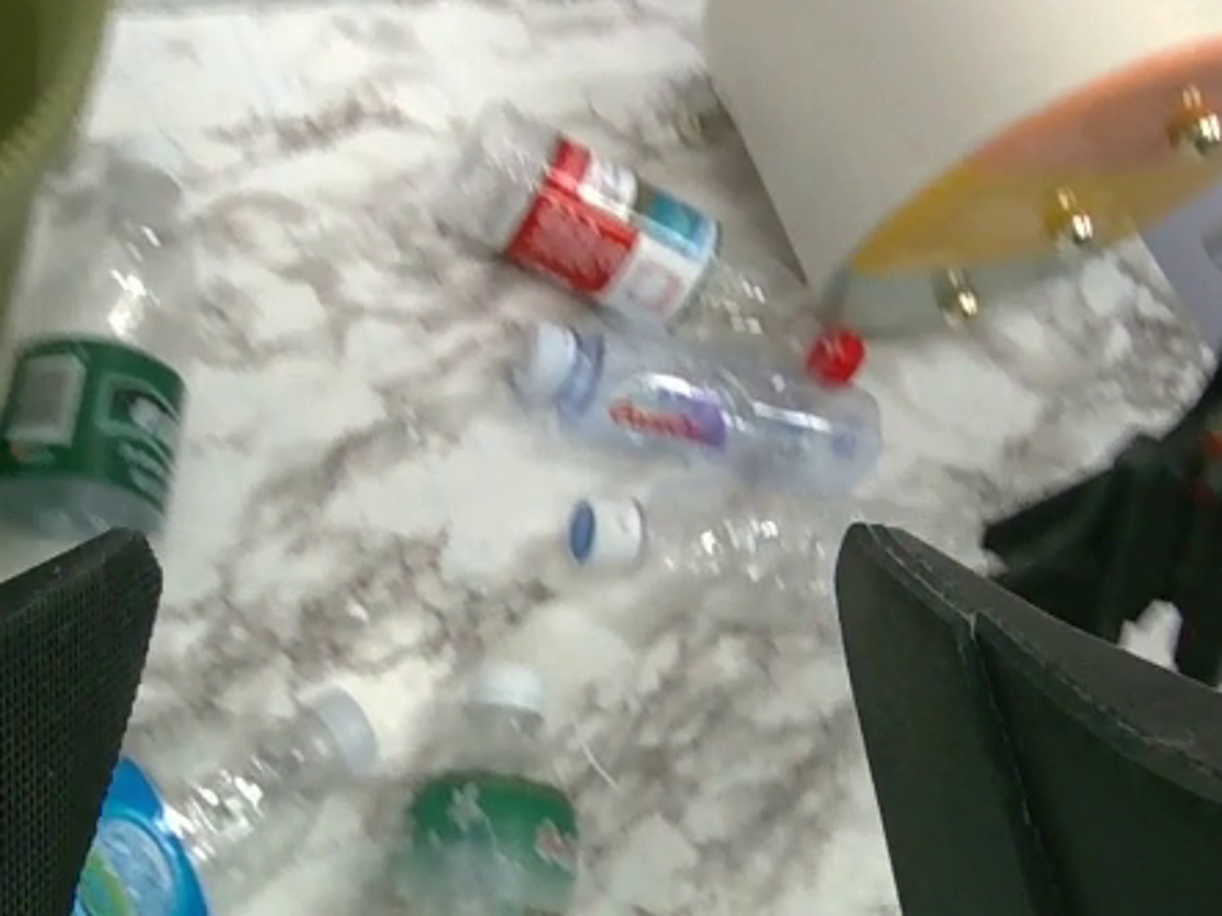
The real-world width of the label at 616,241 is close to 6 cm.
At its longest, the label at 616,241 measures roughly 9 cm.
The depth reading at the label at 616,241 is 56 cm.
